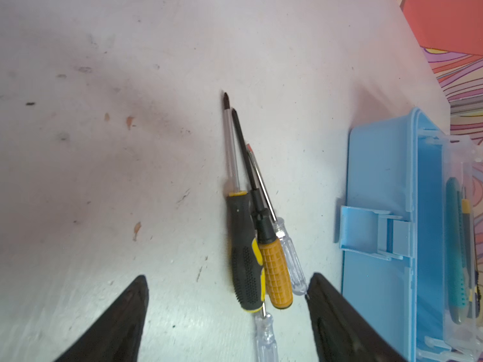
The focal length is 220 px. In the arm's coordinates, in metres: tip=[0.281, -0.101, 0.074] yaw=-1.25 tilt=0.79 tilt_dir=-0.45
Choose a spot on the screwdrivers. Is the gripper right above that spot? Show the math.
Screwdrivers: pixel (273, 269)
Spot straight below the gripper: (169, 251)
Error right in the picture ~ 0.081 m
Error up in the picture ~ -0.024 m
Picture right, in the arm's axes = (cos(yaw), sin(yaw)) = (cos(-1.25), sin(-1.25)) = (0.315, -0.949)
Picture up, in the arm's axes = (-sin(yaw), cos(yaw)) = (0.949, 0.315)
Move = error right * picture right + error up * picture up = 0.081 * (0.315, -0.949) + (-0.024) * (0.949, 0.315) = (0.003, -0.084) m
New position = tip + move = (0.281, -0.101) + (0.003, -0.084) = (0.284, -0.185) m
Length of the move = sqrt(0.003**2 + (-0.084)**2) = 0.084 m
Lined up (within 0.02 m)? 0.084 >= 0.02, so no
